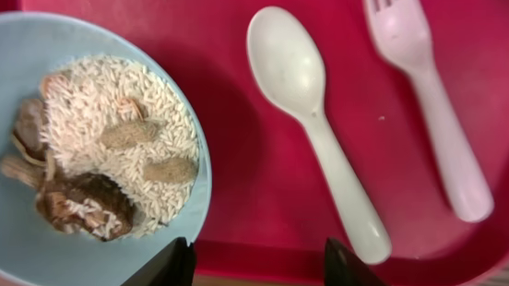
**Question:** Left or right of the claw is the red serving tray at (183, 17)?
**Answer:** left

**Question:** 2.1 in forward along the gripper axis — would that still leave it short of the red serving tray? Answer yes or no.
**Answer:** yes

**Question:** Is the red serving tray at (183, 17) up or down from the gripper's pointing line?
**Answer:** up

